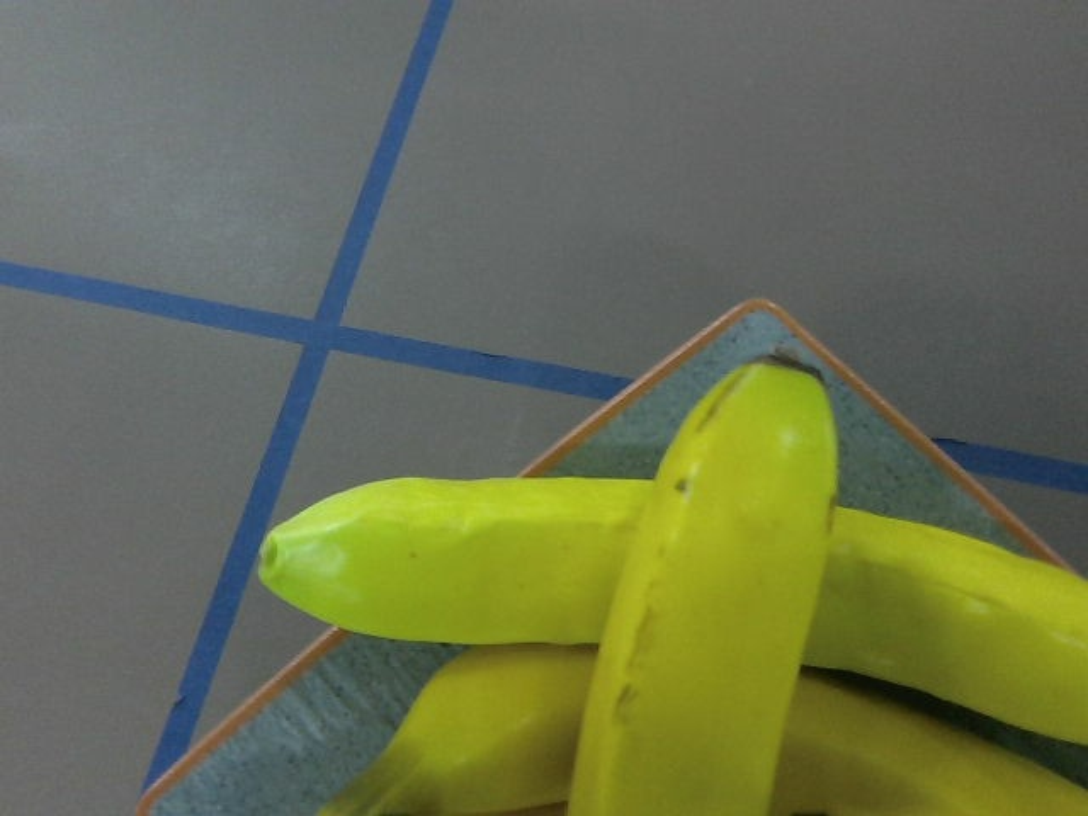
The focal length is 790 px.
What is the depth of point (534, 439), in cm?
27.6
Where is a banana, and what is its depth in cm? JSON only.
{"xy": [711, 611], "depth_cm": 11.2}
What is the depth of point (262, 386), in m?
0.29
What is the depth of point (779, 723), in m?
0.11
